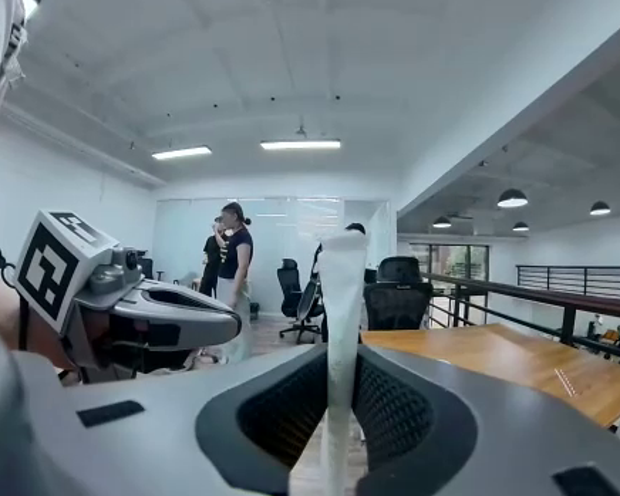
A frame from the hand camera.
pixel column 324, row 87 depth estimate: 2.89 meters
depth to pixel column 516, row 255: 5.69 meters
pixel column 522, row 148 depth estimate: 2.90 meters
estimated depth of pixel column 418, row 110: 2.68 meters
3D dist pixel column 324, row 87 to pixel column 388, row 166: 2.00 meters
range to pixel column 290, row 68: 2.59 meters
pixel column 208, row 77 z distance from camera: 2.77 meters
pixel column 388, row 166 distance to camera: 4.04 meters
